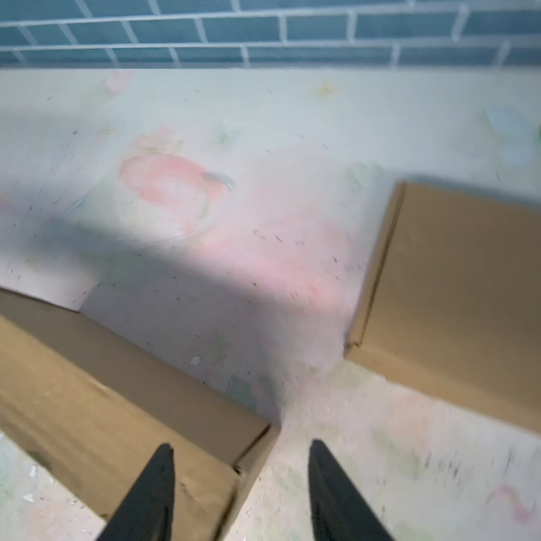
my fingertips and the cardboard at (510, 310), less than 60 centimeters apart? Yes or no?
Yes

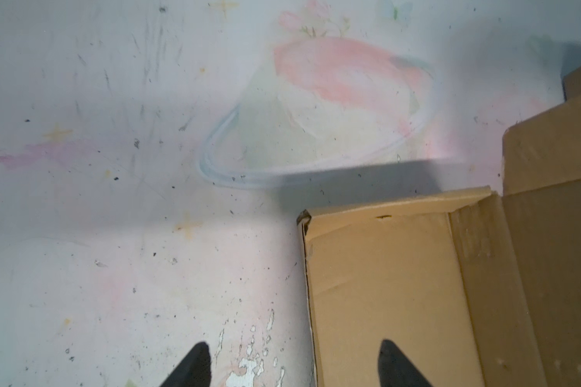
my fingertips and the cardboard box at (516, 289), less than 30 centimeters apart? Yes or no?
Yes

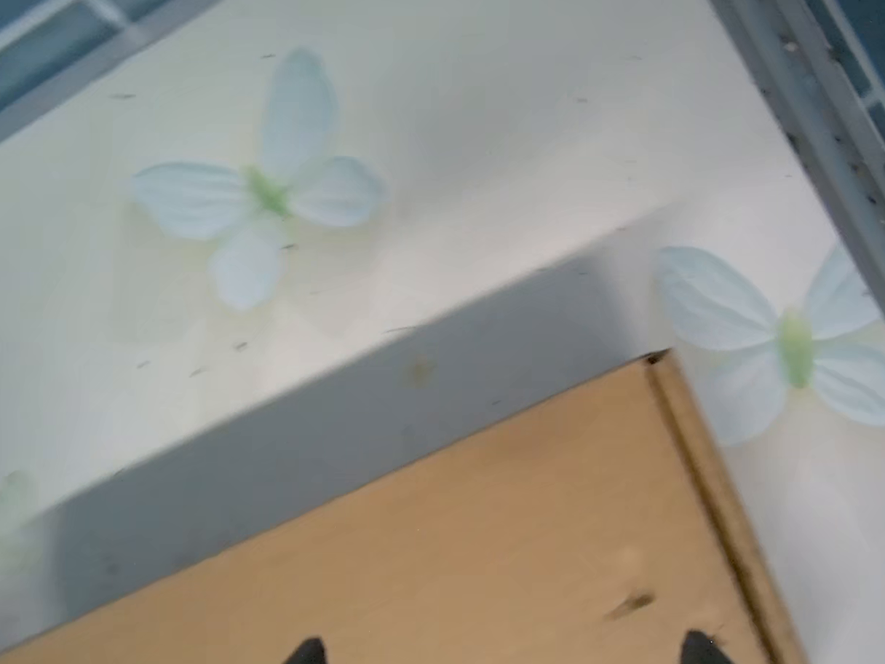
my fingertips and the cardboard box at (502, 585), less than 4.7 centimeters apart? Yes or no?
No

